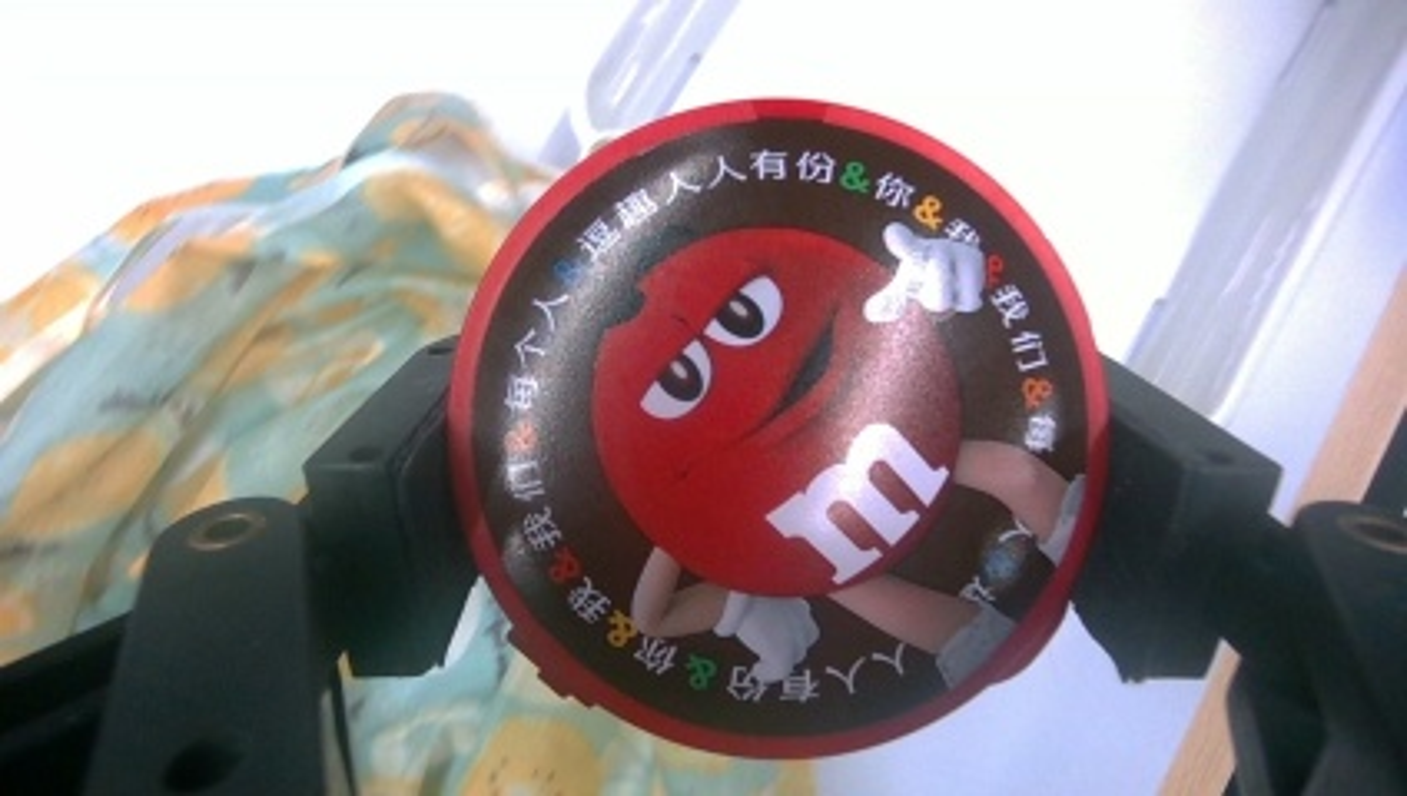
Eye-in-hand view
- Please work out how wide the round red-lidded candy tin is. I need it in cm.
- 7.3cm.
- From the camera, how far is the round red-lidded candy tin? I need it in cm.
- 7.9cm.
